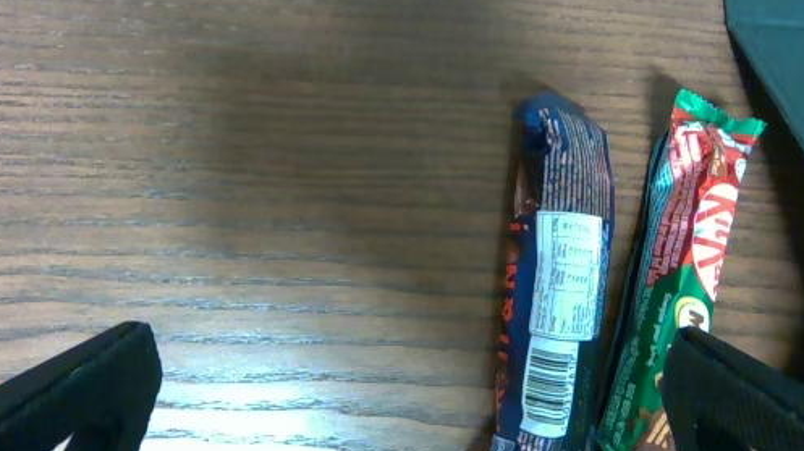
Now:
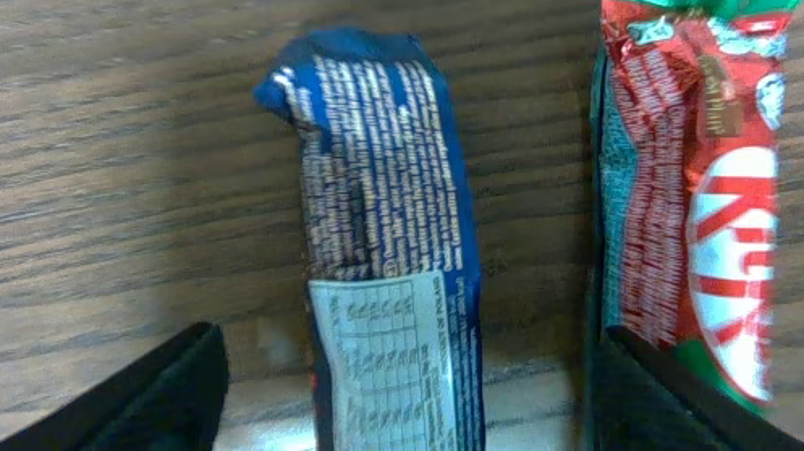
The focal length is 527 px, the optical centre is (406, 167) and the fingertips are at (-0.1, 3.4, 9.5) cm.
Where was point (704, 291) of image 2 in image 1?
[697, 243]
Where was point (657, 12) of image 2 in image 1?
[696, 119]
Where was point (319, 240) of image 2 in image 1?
[552, 190]
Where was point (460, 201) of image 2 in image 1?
[611, 188]
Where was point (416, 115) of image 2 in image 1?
[596, 145]
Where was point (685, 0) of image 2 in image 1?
[709, 118]
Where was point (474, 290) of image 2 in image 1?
[610, 231]
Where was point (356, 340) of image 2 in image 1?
[566, 239]
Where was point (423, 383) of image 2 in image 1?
[589, 267]
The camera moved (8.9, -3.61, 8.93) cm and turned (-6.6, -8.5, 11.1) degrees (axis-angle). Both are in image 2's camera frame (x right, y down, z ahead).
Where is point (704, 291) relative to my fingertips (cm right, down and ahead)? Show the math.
Same point in image 1: (697, 243)
Lens distortion: small
Corrected for the turn = (697, 243) rotated by (6.6, 8.5, -11.1) degrees = (812, 116)
Disparity in y = 116 - 291 = -175 px
Pixels from centre = 116 - 167 = -51 px
Depth = (focal length * move down - pixels from centre * move ahead) / disparity = (527 * (-3.61) - (-51) * 8.93) / (-175) = (-1902.47 - (-455.43)) / (-175) = -1447.04 / (-175) = 8.3 cm
Right of the camera = (x - centre x) * depth / focal length = (704 - 406) * 8.3 / 527 = 4.7 cm
Down from the camera = (y - centre y) * depth / focal length = (291 - 167) * 8.3 / 527 = 2.0 cm
Offset = (right, down, depth) - fingertips = (4.7, 2.0, 8.3) - (-0.1, 3.4, 9.5) = (4.8, -1.4, -1.2) cm
Would closing now pinch that exact spot? no
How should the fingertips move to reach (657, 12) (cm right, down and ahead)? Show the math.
Same point in image 1: (696, 119)
Lens distortion: small
Corrected for the turn = (696, 119) rotated by (6.6, 8.5, -11.1) degrees = (793, -22)
Disparity in x = 793 - 657 = 136 px
Pixels from centre = 793 - 406 = 387 px
Depth = (focal length * move right - pixels from centre * move ahead) / disparity = (527 * 8.9 - 387 * 8.93) / 136 = (4690.3 - 3455.91) / 136 = 1234.39 / 136 = 9.1 cm
Right of the camera = (x - centre x) * depth / focal length = (657 - 406) * 9.1 / 527 = 4.3 cm
Down from the camera = (y - centre y) * depth / focal length = (12 - 167) * 9.1 / 527 = -2.7 cm
Offset = (right, down, depth) - fingertips = (4.3, -2.7, 9.1) - (-0.1, 3.4, 9.5) = (4.4, -6.1, -0.4) cm
Would closing now pinch that exact spot? no
